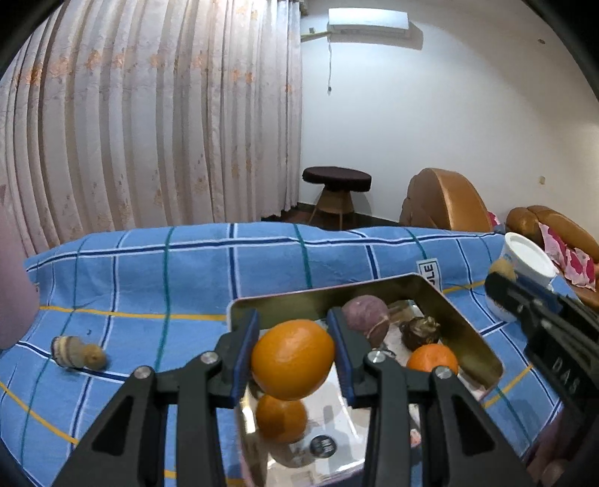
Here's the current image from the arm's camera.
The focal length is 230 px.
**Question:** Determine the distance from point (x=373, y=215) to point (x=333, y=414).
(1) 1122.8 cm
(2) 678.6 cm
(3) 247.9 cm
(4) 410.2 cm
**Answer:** 3

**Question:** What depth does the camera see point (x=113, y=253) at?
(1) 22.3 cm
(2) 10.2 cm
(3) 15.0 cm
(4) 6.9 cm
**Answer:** 1

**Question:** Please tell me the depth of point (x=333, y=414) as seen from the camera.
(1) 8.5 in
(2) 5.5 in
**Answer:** 2

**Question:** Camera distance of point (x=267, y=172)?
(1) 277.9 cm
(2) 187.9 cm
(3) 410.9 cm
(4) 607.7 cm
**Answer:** 2

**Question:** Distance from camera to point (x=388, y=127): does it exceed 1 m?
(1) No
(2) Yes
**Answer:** 2

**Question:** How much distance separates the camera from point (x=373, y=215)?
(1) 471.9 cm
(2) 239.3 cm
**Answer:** 2

